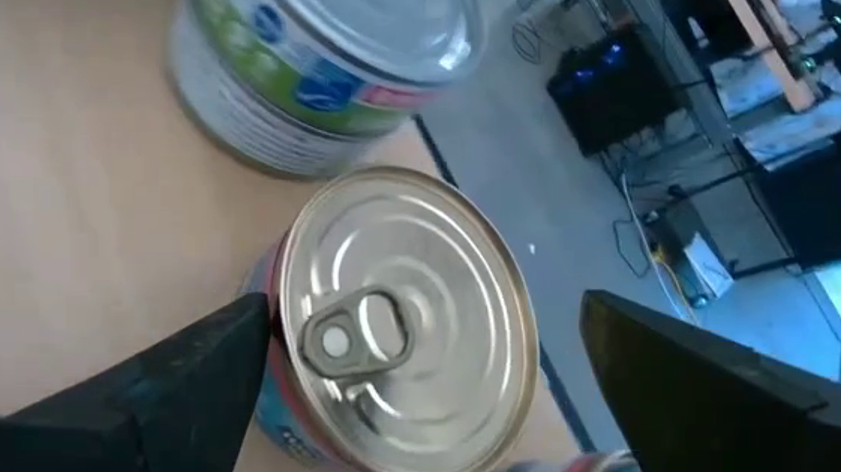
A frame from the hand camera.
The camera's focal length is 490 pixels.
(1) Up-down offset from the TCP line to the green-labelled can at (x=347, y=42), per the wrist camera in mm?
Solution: 59mm up.
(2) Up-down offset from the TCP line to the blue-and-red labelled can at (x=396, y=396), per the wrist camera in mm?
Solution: 18mm down.
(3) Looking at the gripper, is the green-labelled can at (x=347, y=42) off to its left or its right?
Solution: Left.
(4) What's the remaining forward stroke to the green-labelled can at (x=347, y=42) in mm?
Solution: 35mm.
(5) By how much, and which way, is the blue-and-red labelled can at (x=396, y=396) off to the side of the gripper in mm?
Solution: 5mm left.
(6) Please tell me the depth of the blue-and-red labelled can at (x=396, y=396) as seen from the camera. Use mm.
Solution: 113mm.
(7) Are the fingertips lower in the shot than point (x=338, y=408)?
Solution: No.
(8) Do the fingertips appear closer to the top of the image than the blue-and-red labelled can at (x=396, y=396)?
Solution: Yes.
